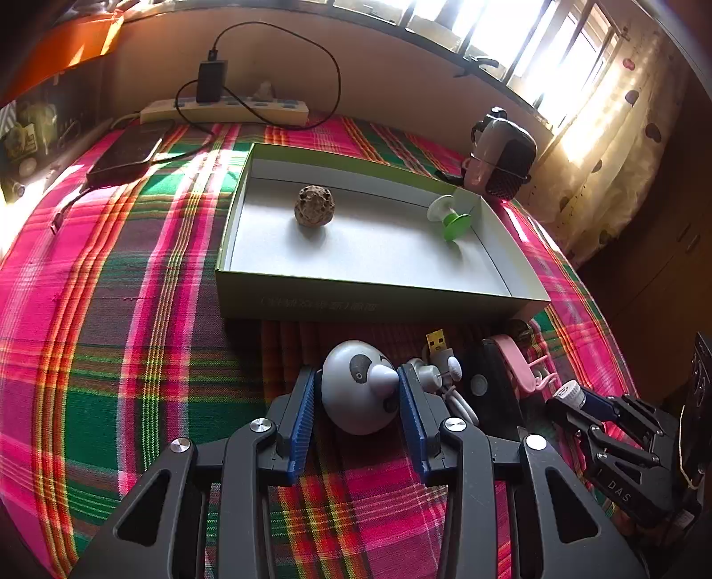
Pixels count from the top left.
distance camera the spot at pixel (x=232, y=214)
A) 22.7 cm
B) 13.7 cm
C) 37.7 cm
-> B
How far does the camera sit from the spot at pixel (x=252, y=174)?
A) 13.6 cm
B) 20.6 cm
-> B
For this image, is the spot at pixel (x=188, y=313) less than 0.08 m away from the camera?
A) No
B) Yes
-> A
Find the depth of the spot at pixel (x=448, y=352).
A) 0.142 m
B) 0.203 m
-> A
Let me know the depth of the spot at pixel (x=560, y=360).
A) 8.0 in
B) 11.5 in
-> A
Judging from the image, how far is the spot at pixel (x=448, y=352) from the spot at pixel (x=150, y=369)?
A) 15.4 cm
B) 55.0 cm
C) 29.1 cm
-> A
